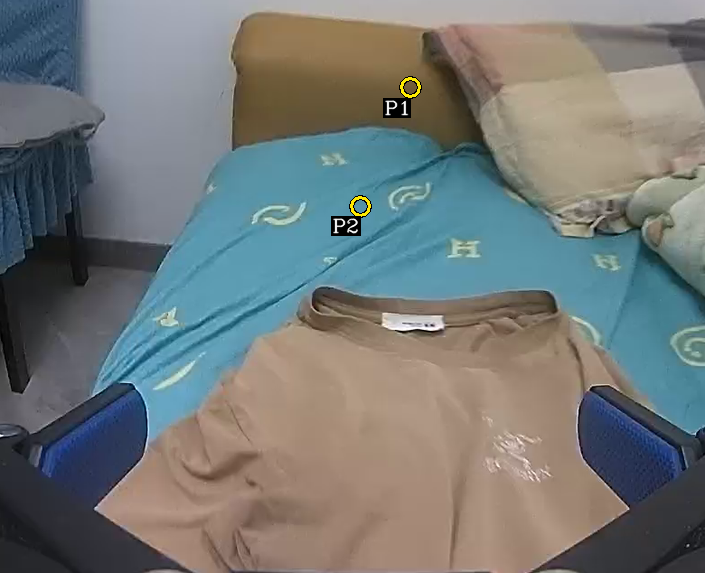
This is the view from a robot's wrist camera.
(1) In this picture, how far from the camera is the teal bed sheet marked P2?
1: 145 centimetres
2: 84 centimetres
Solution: 2
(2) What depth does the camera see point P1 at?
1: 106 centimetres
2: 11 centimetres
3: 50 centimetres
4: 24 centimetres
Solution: 1
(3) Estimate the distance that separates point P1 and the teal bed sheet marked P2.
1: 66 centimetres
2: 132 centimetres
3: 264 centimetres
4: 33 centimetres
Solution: 4
